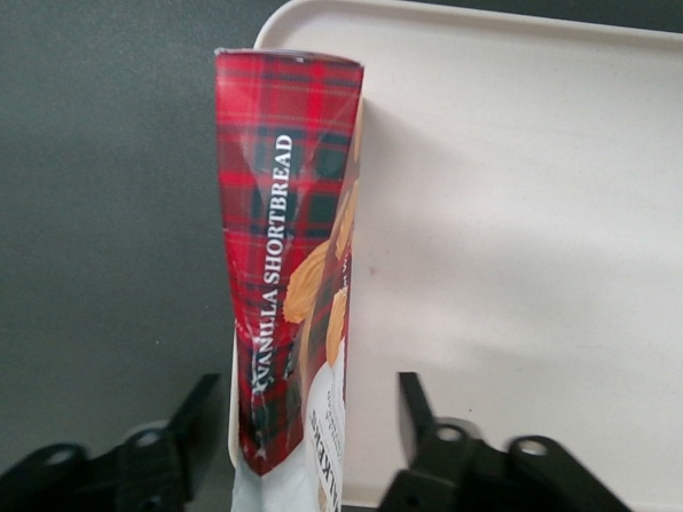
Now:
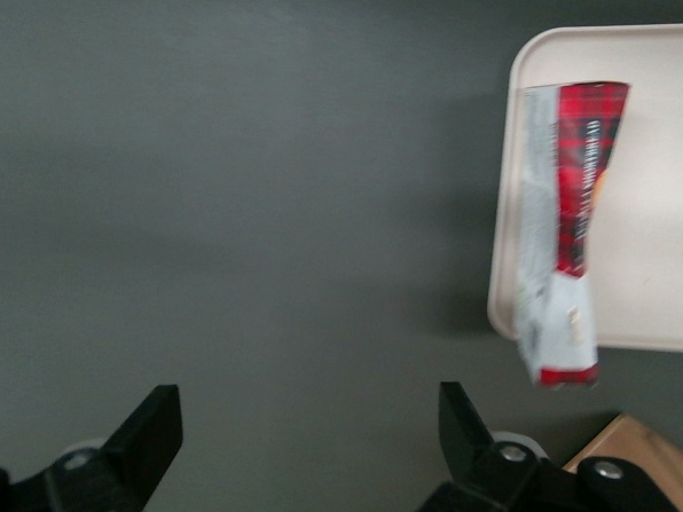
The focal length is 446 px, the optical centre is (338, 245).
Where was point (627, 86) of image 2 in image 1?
[361, 69]
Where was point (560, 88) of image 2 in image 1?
[222, 57]
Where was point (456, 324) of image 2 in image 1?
hidden
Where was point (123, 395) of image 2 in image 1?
out of view
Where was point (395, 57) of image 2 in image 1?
[62, 9]
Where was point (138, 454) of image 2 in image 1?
on the gripper
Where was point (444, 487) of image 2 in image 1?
on the gripper
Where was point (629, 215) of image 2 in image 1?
[442, 309]
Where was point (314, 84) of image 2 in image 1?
out of view
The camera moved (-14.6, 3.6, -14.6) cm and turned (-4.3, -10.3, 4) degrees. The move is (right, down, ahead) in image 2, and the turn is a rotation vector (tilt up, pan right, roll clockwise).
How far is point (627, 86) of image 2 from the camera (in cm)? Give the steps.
In image 1: (361, 69)
Lens distortion: small
Without the rotation = (361, 69) rotated by (4.3, 10.3, -4) degrees = (431, 20)
Shift in x = 431 - 627 = -196 px
Pixels from centre = 431 - 338 = 93 px
Depth = (focal length * move right - pixels from centre * move ahead) / shift = (446 * (-14.6) - 93 * (-14.6)) / (-196) = (-6511.6 - (-1357.8)) / (-196) = -5153.8 / (-196) = 26.3 cm
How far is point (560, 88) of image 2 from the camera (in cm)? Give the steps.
In image 1: (222, 57)
Lens distortion: small
Without the rotation = (222, 57) rotated by (4.3, 10.3, -4) degrees = (288, 29)
Shift in x = 288 - 560 = -272 px
Pixels from centre = 288 - 338 = -50 px
Depth = (focal length * move right - pixels from centre * move ahead) / shift = (446 * (-14.6) - (-50) * (-14.6)) / (-272) = (-6511.6 - 730) / (-272) = -7241.6 / (-272) = 26.6 cm
